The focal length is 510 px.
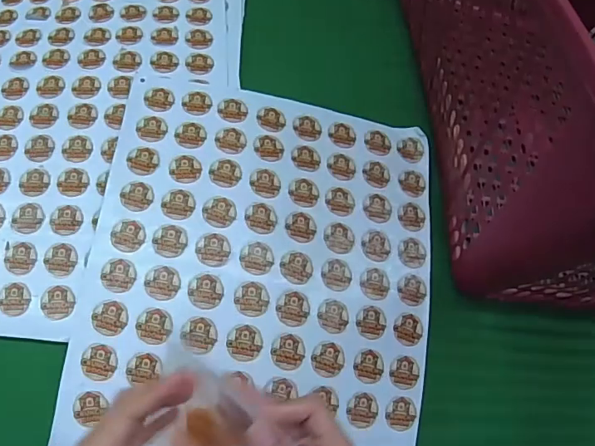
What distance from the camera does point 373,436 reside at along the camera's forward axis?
426 mm

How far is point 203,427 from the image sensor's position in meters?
0.307

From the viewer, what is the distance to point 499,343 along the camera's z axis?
1.560 feet

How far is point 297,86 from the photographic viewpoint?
0.557 metres

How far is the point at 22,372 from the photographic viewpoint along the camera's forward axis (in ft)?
1.206

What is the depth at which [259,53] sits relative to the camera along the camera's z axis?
0.566 m

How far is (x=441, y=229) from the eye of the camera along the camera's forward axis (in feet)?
1.703

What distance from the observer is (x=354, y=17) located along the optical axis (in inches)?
24.96

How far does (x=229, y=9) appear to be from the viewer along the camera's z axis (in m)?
0.579
